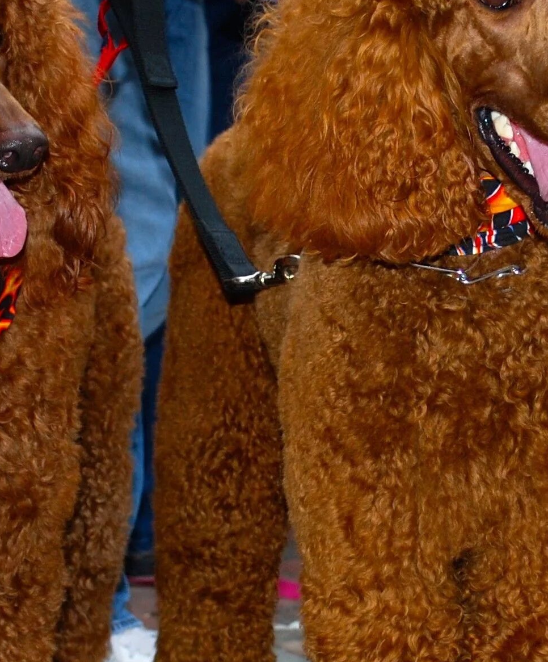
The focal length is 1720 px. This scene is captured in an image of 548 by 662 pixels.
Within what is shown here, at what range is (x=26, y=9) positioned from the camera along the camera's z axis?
9.08 ft

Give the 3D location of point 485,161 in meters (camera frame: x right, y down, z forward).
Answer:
(0.29, -0.24, 2.44)

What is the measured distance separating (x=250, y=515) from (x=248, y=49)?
83 cm

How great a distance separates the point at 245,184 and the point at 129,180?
1.19 metres

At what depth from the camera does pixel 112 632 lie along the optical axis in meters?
4.03

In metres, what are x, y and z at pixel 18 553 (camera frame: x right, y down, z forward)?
(-0.40, 0.35, 2.67)

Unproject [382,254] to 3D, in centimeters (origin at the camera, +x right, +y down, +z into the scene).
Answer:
(15, -11, 239)

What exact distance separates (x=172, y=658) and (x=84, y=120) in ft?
3.28

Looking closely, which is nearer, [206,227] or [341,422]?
[341,422]

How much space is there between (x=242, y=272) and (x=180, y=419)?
14.5 inches

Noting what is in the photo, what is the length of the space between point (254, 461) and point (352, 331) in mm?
679

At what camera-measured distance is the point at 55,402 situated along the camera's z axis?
9.02 feet

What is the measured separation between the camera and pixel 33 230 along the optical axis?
2.76 meters

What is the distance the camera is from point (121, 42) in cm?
355

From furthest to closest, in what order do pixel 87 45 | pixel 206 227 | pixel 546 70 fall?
1. pixel 87 45
2. pixel 206 227
3. pixel 546 70

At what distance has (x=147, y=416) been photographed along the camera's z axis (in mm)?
5804

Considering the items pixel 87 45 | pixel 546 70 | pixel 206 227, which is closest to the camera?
pixel 546 70

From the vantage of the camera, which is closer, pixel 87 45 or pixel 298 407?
pixel 298 407

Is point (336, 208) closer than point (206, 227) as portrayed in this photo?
Yes

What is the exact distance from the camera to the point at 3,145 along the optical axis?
2.53 m

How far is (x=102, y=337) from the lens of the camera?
3.13 metres

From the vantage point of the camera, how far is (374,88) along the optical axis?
236 centimetres

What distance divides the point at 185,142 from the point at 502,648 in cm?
106
